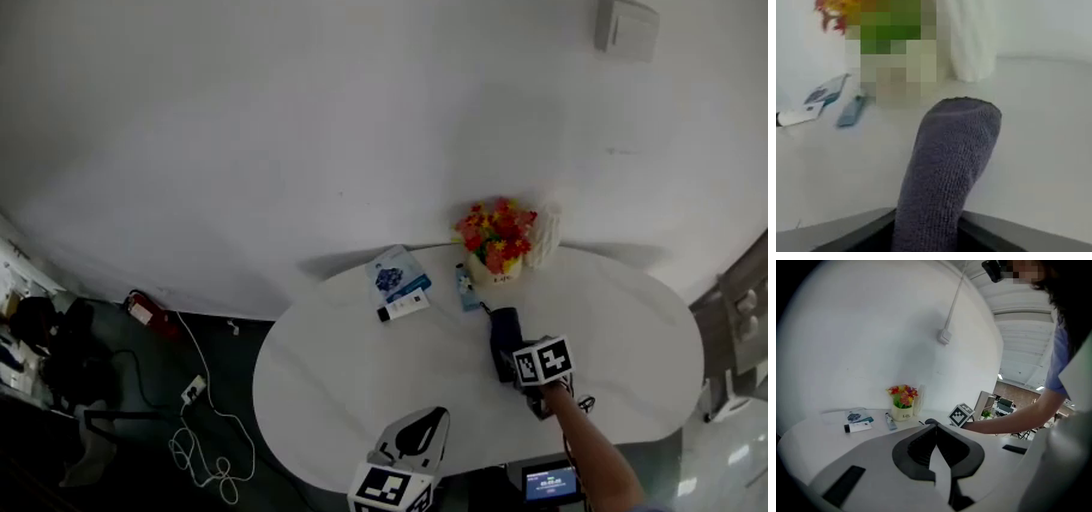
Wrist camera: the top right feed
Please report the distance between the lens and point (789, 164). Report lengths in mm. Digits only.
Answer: 228
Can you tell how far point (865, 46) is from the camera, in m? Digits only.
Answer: 0.218
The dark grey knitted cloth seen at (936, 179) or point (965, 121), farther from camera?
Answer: point (965, 121)
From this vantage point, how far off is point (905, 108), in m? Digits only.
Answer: 0.244
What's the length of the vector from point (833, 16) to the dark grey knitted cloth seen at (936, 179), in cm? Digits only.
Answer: 19.5
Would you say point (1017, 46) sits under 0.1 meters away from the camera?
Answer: no
